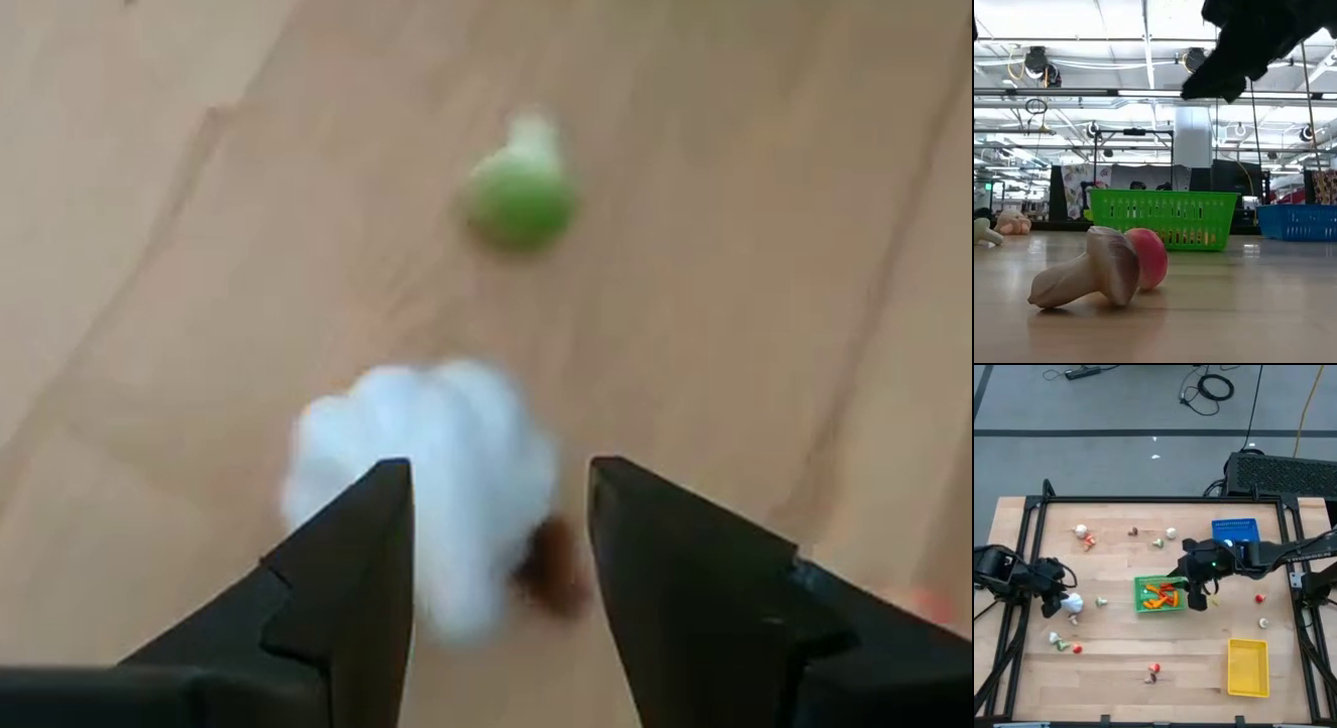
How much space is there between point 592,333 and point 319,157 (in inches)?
3.44

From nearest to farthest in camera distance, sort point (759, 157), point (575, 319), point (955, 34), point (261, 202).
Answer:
1. point (261, 202)
2. point (575, 319)
3. point (759, 157)
4. point (955, 34)

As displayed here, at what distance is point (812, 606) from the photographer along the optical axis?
6.7 cm

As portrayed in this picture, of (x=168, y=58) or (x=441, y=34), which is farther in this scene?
(x=441, y=34)

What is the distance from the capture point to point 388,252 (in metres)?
0.210

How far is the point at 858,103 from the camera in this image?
10.19 inches

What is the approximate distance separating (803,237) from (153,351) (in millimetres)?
188

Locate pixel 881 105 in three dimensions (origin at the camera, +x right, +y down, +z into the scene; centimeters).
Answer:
(12.3, -8.1, 26.1)

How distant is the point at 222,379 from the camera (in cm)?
19.4

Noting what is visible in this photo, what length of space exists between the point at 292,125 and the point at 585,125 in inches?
3.23

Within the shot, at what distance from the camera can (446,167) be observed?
8.54 inches

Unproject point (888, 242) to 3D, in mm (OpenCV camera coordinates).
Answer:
(123, -37, 256)

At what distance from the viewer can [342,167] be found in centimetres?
20.8

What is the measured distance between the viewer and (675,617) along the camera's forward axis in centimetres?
8.0

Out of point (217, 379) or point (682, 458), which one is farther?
point (682, 458)

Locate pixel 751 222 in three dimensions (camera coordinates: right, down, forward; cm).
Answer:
(7.8, -4.2, 24.3)

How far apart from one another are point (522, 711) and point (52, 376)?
0.471ft

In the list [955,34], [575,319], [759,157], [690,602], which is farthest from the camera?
[955,34]

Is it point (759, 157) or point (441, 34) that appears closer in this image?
point (441, 34)

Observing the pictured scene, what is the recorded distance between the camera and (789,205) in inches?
9.74

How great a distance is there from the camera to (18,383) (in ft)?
0.591

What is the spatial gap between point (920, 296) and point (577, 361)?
0.381 feet

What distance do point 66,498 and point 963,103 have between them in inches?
11.47
